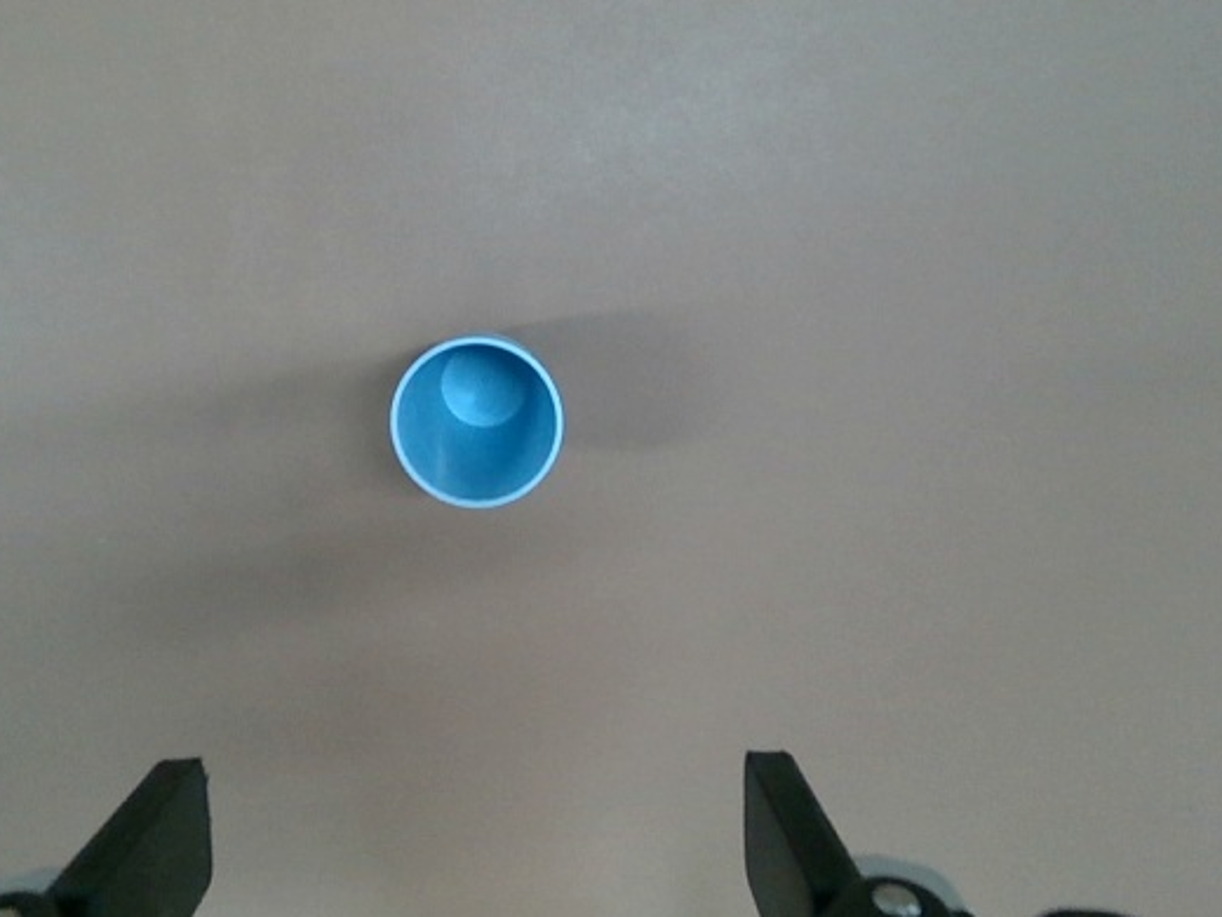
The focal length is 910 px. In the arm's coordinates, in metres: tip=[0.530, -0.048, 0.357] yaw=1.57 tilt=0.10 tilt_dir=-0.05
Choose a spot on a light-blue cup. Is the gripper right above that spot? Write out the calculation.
Light-blue cup: at (475, 410)
Where the gripper would land: (513, 410)
Error right in the image ~ -0.021 m
Error up in the image ~ 0.000 m
Image right, in the arm's axes = (cos(yaw), sin(yaw)) = (cos(1.57), sin(1.57)) = (0.001, 1.000)
Image up, in the arm's axes = (-sin(yaw), cos(yaw)) = (-1.000, 0.001)
Move = error right * image right + error up * image up = -0.021 * (0.001, 1.000) + 0.000 * (-1.000, 0.001) = (0.000, -0.021) m
Goal = tip + move = (0.530, -0.048) + (0.000, -0.021) = (0.530, -0.069) m
Distance to move = sqrt(0.000**2 + (-0.021)**2) = 0.021 m
Lined up (within 0.02 m)? 0.021 >= 0.02, so no
